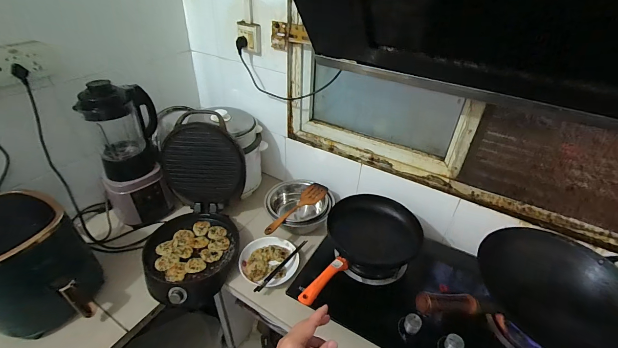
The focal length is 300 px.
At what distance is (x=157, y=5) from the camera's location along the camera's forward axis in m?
1.208

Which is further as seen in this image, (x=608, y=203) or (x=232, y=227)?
(x=232, y=227)

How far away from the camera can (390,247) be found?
0.890m

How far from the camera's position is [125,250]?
3.489ft

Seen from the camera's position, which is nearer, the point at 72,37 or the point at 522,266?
the point at 522,266

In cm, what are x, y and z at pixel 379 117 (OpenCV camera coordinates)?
(24.0, -19.4, 102.5)

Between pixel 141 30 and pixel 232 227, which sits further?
pixel 141 30

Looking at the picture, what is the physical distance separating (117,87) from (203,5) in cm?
45.4

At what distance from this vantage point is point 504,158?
0.858m

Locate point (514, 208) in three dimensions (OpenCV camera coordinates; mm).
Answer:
(609, 104, 894)

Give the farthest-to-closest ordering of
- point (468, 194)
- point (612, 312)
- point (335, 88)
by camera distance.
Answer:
point (335, 88), point (468, 194), point (612, 312)

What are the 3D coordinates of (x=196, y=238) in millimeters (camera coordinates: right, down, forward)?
(-379, 216, 1013)

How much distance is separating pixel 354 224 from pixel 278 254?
28.1 cm

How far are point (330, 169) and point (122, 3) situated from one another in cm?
99.2

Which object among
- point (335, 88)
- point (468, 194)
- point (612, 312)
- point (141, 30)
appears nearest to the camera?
point (612, 312)

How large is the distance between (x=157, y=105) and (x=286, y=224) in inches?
32.03

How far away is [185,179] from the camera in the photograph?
111.3cm

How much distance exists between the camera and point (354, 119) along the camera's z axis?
1064 millimetres

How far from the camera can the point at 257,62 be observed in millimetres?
1119

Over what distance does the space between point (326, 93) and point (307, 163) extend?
31.6cm

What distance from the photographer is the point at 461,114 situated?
864mm

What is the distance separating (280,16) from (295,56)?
13.6 centimetres

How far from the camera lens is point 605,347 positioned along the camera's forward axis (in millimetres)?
692
